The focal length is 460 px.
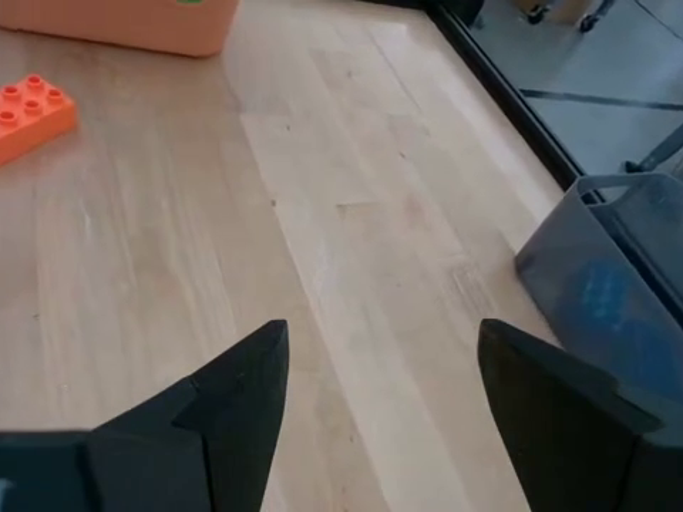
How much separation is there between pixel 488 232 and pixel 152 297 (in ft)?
0.849

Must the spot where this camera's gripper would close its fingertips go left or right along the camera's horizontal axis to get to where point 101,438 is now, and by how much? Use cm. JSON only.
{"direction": "left", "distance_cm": 3.0}

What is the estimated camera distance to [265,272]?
11.15 inches

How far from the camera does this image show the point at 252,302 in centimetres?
26.8

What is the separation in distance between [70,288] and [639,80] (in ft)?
13.198

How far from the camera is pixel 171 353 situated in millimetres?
236

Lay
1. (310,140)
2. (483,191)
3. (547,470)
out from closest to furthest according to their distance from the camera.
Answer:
(547,470) → (310,140) → (483,191)

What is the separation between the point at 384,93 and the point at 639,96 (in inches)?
136.53

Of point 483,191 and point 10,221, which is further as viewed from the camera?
point 483,191

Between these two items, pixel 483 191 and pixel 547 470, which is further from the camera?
pixel 483 191

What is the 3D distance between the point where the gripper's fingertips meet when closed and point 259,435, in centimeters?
3.9

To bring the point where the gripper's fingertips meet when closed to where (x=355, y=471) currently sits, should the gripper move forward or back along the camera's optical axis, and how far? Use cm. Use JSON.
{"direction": "forward", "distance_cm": 12.2}

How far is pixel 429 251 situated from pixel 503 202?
0.110m

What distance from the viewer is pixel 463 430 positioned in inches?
10.43

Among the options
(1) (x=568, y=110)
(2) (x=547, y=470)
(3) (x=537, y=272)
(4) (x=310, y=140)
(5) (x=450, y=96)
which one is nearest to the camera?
(2) (x=547, y=470)

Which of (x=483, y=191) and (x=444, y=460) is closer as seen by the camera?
(x=444, y=460)

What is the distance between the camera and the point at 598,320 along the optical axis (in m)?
0.301

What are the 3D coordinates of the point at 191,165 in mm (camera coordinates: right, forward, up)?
(-102, 314, 61)

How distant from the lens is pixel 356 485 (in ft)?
0.746

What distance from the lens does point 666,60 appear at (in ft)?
12.398

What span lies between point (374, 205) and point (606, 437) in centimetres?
29.5

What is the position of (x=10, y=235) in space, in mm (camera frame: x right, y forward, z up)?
(-176, 243, 11)

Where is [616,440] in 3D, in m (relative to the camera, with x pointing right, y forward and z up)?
(0.036, 0.061, -0.024)

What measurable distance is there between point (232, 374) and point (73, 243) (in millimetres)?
220

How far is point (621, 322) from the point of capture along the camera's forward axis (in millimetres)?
286

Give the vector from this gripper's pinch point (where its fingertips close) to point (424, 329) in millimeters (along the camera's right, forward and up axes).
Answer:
(43, 189, -28)

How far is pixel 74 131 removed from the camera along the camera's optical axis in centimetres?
29.8
